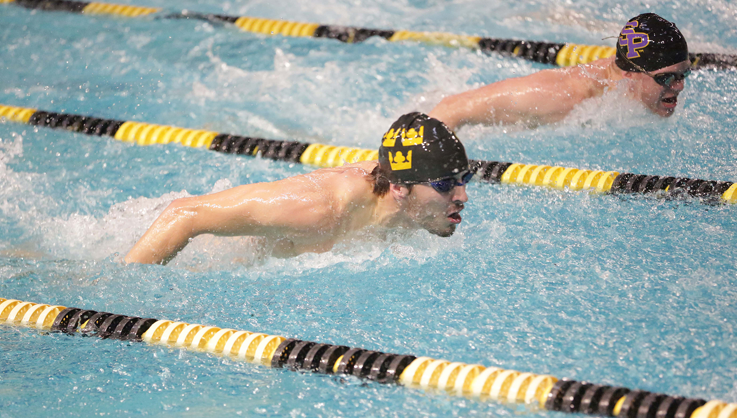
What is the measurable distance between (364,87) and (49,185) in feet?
9.42

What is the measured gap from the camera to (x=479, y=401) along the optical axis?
4520mm

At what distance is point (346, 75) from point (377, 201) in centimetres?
494

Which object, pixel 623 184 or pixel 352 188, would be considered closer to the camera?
pixel 352 188

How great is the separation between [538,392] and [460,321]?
3.58 feet

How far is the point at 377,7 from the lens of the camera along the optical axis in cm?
1354

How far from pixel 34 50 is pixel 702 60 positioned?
566 cm

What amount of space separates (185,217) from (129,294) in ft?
2.18

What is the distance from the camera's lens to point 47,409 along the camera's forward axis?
4.87 m

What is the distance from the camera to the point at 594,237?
6582mm

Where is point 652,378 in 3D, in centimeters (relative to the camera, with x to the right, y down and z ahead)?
(92, 55, 465)

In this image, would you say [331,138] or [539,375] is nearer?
[539,375]

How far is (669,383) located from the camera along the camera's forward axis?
4582 millimetres

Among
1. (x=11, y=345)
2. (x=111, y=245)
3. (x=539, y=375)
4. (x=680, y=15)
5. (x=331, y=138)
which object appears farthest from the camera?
(x=680, y=15)

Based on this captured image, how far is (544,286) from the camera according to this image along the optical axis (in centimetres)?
584

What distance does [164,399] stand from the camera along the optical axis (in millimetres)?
4883

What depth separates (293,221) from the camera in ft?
18.1

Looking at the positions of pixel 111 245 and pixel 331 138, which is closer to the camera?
pixel 111 245

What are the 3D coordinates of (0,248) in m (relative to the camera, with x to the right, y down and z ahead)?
(-1.80, 0.19, 7.04)

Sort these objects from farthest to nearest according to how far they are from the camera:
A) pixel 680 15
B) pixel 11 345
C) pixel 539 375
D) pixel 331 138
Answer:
pixel 680 15 → pixel 331 138 → pixel 11 345 → pixel 539 375

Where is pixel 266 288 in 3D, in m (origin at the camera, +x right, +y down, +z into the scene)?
(-0.44, 0.34, 6.15)

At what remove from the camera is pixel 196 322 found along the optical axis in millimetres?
5621

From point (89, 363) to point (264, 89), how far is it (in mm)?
5501
